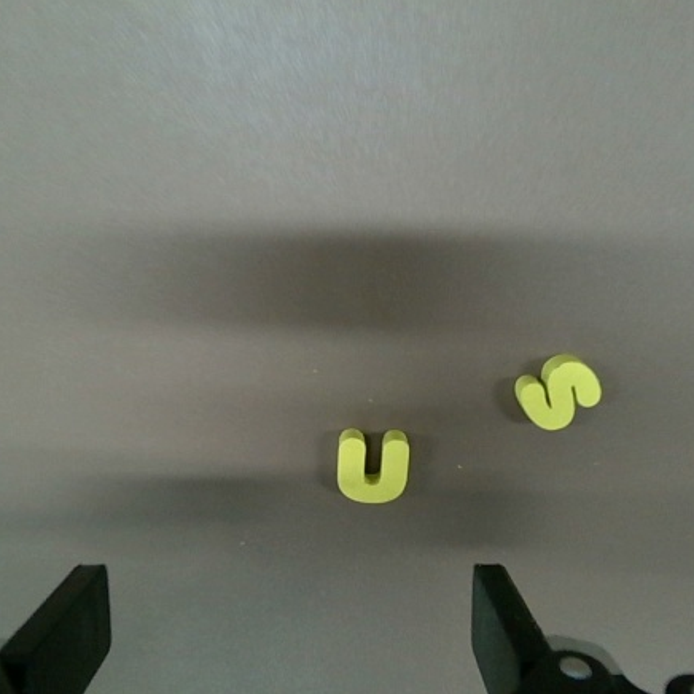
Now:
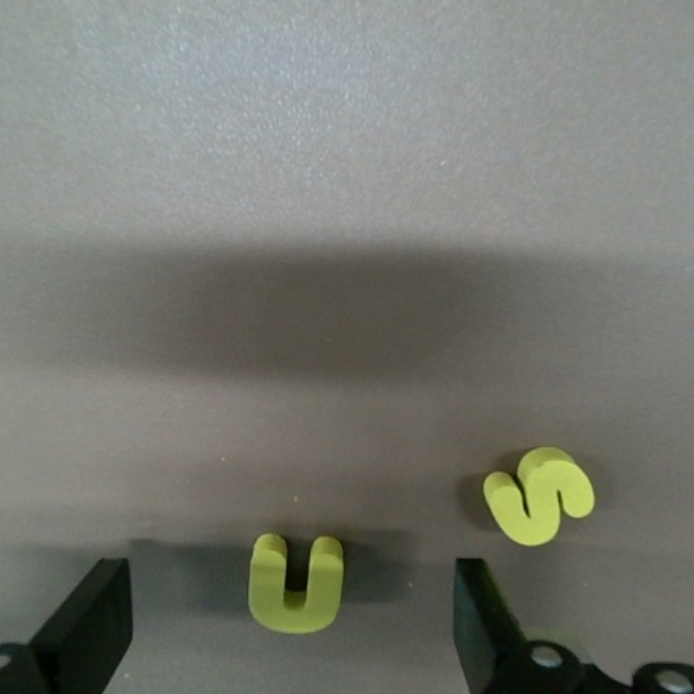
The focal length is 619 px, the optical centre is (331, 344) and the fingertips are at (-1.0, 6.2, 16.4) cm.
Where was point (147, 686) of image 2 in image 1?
[255, 555]
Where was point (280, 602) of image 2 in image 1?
[361, 479]
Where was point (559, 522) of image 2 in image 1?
[574, 411]
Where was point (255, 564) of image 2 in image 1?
[341, 450]
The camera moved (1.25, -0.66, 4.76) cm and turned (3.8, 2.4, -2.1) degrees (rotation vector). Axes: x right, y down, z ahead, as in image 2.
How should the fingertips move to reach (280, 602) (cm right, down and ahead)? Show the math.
Same point in image 1: (361, 479)
Lens distortion: small
Without the rotation = (361, 479) rotated by (-3.8, -2.4, 2.1) degrees = (330, 523)
Disparity in y = 523 − 602 = -79 px
Pixels from centre = 523 − 344 = 179 px
Depth = (focal length × move down − pixels from centre × move ahead) / disparity = (619 × (-0.66) − 179 × 4.76) / (-79) = (-408.54 − 852.04) / (-79) = -1260.58 / (-79) = 16.0 cm
Right of the camera = (x − centre x) × depth / focal length = (280 − 331) × 16.0 / 619 = -1.3 cm
Down from the camera = (y − centre y) × depth / focal length = (602 − 344) × 16.0 / 619 = 6.7 cm
From the fingertips = (right, down, depth) − fingertips = (-1.3, 6.7, 16.0) − (-1.0, 6.2, 16.4) = (-0.3, 0.5, -0.4) cm
Between the fingers? yes
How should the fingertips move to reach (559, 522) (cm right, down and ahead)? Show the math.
Same point in image 1: (574, 411)
Lens distortion: small
Without the rotation = (574, 411) rotated by (-3.8, -2.4, 2.1) degrees = (543, 460)
Disparity in y = 460 − 522 = -62 px
Pixels from centre = 460 − 344 = 116 px
Depth = (focal length × move down − pixels from centre × move ahead) / disparity = (619 × (-0.66) − 116 × 4.76) / (-62) = (-408.54 − 552.16) / (-62) = -960.7 / (-62) = 15.5 cm
Right of the camera = (x − centre x) × depth / focal length = (559 − 331) × 15.5 / 619 = 5.7 cm
Down from the camera = (y − centre y) × depth / focal length = (522 − 344) × 15.5 / 619 = 4.5 cm
From the fingertips = (right, down, depth) − fingertips = (5.7, 4.5, 15.5) − (-1.0, 6.2, 16.4) = (6.7, -1.7, -0.9) cm
Between the fingers? no
